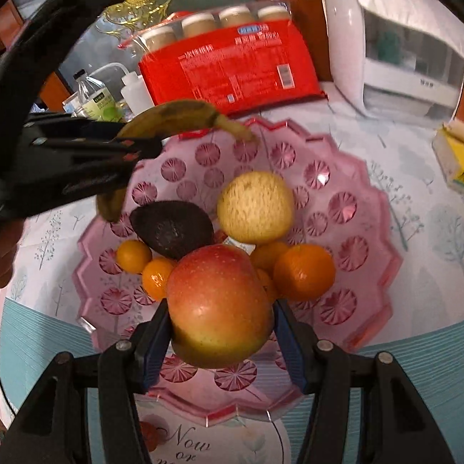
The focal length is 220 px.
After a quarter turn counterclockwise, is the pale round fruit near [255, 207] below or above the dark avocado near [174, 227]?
above
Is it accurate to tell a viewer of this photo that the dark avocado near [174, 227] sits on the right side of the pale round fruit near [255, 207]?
no
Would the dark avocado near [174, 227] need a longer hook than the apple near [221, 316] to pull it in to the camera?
yes
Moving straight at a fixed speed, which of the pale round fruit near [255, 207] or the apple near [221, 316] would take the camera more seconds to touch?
the pale round fruit
